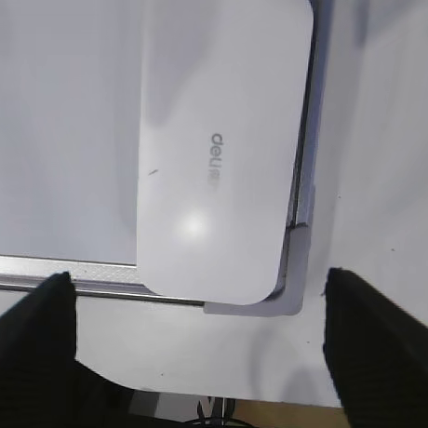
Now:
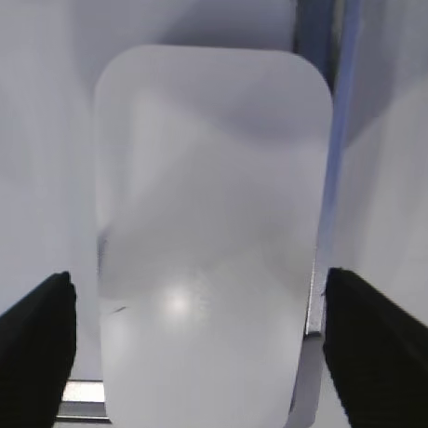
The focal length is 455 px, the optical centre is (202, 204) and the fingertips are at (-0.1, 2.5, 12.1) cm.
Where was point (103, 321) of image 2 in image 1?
[140, 183]
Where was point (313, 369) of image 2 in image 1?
[299, 258]
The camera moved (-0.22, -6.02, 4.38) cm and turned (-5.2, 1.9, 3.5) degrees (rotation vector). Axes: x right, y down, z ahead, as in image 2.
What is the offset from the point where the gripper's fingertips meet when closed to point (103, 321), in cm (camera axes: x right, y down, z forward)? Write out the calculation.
Same point in image 1: (140, 183)
Lens distortion: small
Corrected for the turn = (140, 183) rotated by (5.2, -1.9, -3.5) degrees = (122, 145)
Parallax in y = 145 − 321 = -176 px
Pixels from centre = 145 − 204 = -59 px
Depth = (focal length × move down − pixels from centre × move ahead) / parallax = (455 × (-6.02) − (-59) × 4.38) / (-176) = (-2739.1 − (-258.42)) / (-176) = -2480.68 / (-176) = 14.1 cm
Right of the camera = (x − centre x) × depth / focal length = (103 − 202) × 14.1 / 455 = -3.1 cm
Down from the camera = (y − centre y) × depth / focal length = (321 − 204) × 14.1 / 455 = 3.6 cm
Offset = (right, down, depth) − fingertips = (-3.1, 3.6, 14.1) − (-0.1, 2.5, 12.1) = (-3.0, 1.1, 2.0) cm
If I closed now, would that point be between the fingertips? no
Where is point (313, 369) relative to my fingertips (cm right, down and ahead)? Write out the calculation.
Same point in image 1: (299, 258)
Lens distortion: small
Corrected for the turn = (299, 258) rotated by (5.2, -1.9, -3.5) degrees = (285, 211)
Parallax in y = 211 − 369 = -158 px
Pixels from centre = 211 − 204 = 7 px
Depth = (focal length × move down − pixels from centre × move ahead) / parallax = (455 × (-6.02) − 7 × 4.38) / (-158) = (-2739.1 − 30.66) / (-158) = -2769.76 / (-158) = 17.5 cm
Right of the camera = (x − centre x) × depth / focal length = (313 − 202) × 17.5 / 455 = 4.3 cm
Down from the camera = (y − centre y) × depth / focal length = (369 − 204) × 17.5 / 455 = 6.3 cm
Offset = (right, down, depth) − fingertips = (4.3, 6.3, 17.5) − (-0.1, 2.5, 12.1) = (4.4, 3.8, 5.4) cm
If I closed now, would that point be between the fingertips? no
